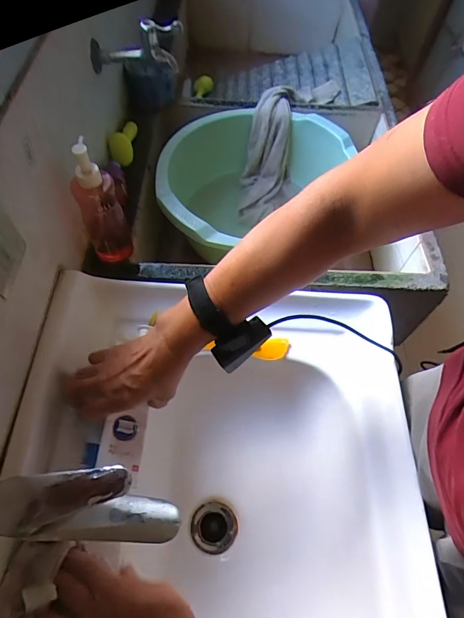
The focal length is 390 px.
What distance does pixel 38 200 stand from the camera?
1.485 feet

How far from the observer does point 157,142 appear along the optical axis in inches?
31.27

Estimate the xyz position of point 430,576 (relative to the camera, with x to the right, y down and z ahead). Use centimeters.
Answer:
(21.2, 28.6, 41.6)

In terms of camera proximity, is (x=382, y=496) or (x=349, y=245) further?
(x=382, y=496)

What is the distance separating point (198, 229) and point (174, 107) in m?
0.322

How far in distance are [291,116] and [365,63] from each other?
31.8 cm

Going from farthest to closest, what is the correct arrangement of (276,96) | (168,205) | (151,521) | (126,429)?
(276,96) → (168,205) → (126,429) → (151,521)

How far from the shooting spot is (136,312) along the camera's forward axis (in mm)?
547

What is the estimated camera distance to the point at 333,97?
2.995 ft

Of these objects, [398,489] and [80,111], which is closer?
[398,489]

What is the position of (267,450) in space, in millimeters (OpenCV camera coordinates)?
(51, 205, 562)

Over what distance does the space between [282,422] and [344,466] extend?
100 mm

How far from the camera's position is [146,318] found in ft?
1.800

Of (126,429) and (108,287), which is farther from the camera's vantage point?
(108,287)

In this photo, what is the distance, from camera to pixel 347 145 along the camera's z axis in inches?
31.36

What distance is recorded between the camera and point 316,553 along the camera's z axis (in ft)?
1.600

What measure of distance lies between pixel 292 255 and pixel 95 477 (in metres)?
0.252

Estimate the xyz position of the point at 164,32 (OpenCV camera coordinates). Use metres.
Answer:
(-0.102, -0.417, 0.586)

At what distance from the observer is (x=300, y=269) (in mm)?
371

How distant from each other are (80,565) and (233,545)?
22.3cm

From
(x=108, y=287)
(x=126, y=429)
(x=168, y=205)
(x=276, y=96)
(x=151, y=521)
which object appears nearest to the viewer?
(x=151, y=521)

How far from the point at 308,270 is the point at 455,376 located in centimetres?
17.6

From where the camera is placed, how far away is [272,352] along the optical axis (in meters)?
0.539
